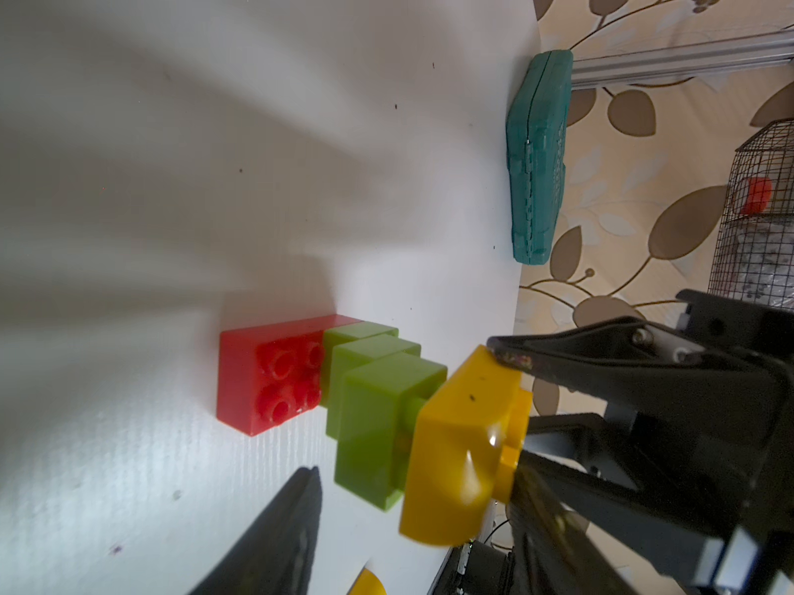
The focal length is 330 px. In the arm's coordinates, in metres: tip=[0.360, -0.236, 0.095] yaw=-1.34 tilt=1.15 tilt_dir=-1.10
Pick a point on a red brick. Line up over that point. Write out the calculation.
Red brick: at (271, 382)
Where the gripper would land: (268, 429)
Gap right in the image ≈ 0.004 m
Gap up in the image ≈ 0.014 m
Image right, in the arm's axes = (cos(yaw), sin(yaw)) = (cos(-1.34), sin(-1.34)) = (0.229, -0.973)
Image up, in the arm's axes = (-sin(yaw), cos(yaw)) = (0.973, 0.229)
Move = gap right × image right + gap up × image up = 0.004 × (0.229, -0.973) + 0.014 × (0.973, 0.229) = (0.015, -0.001) m
New position = tip + move = (0.360, -0.236) + (0.015, -0.001) = (0.375, -0.237) m
Distance to move = √(0.015² + (-0.001)²) = 0.015 m
Lined up already (within 0.02 m)? 0.015 < 0.02, so yes
